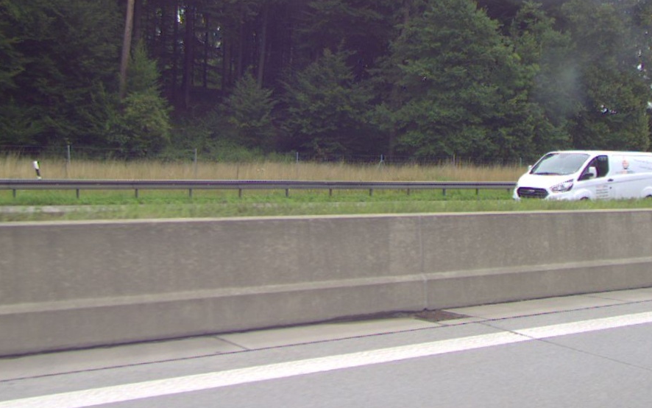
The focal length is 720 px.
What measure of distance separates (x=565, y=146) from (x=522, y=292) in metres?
49.7

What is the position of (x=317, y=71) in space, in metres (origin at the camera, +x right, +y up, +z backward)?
(-0.70, 9.62, -54.31)

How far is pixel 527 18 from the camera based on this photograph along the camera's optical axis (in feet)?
184

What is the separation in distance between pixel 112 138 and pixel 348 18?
23.6 metres

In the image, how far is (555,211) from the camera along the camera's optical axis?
9.17 meters

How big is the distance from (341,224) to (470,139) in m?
44.2

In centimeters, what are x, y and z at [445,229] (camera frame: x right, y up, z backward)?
(130, -26, -815)

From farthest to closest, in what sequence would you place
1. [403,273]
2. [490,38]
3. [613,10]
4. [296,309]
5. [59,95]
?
[613,10] → [490,38] → [59,95] → [403,273] → [296,309]

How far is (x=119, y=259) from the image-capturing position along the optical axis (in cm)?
601

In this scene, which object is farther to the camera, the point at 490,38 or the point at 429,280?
the point at 490,38

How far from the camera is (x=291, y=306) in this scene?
22.7ft

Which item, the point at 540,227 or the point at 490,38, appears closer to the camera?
the point at 540,227

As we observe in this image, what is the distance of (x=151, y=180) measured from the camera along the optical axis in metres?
24.4

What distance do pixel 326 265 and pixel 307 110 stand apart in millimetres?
47121

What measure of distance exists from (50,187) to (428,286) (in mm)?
18180

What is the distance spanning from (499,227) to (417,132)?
42.6 metres

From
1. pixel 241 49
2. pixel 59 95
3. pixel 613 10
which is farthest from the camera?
pixel 241 49

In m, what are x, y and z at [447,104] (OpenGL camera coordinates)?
(8.25, 6.57, -50.11)

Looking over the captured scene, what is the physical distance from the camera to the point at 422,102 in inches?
1974

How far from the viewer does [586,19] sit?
61.4 metres

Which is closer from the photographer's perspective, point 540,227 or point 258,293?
point 258,293

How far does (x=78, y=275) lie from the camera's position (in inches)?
229

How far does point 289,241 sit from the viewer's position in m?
7.01
